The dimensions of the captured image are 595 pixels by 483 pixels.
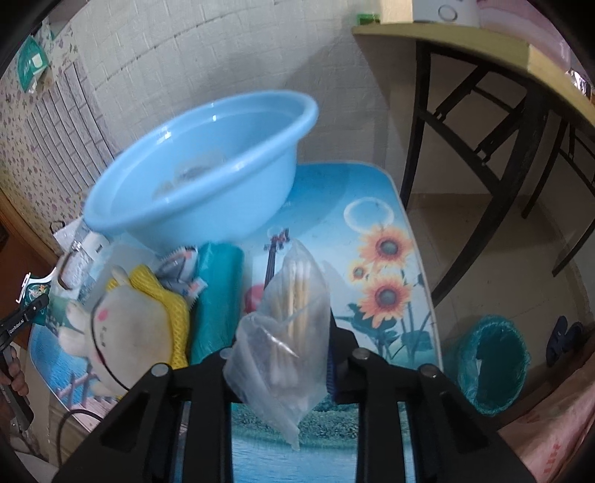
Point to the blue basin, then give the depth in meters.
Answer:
(208,175), 0.113 meters

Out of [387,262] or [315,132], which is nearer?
[387,262]

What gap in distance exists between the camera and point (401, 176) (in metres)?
0.797

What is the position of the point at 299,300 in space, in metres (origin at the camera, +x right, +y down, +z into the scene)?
(0.002, 0.024, 0.108)

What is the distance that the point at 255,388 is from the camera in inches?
2.71

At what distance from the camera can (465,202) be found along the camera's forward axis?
2.785 ft

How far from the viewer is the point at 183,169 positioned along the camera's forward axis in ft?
0.936

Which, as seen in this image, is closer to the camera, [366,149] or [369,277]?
[369,277]

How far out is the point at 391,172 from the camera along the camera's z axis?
0.788 metres

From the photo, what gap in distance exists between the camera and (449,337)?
0.591 metres

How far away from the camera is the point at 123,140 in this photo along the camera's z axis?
617mm

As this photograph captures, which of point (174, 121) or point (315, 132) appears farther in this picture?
point (315, 132)

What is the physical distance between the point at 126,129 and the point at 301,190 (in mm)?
815

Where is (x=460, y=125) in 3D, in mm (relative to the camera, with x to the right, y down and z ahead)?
(584, -443, 552)

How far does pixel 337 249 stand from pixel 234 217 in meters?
0.088

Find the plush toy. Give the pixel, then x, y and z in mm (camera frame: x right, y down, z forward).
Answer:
(126,327), at (-102, 46, 105)

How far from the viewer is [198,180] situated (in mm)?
112

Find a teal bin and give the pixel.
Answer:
(491, 357)

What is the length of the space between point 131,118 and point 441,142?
113.7 cm

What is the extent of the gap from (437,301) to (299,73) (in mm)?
778
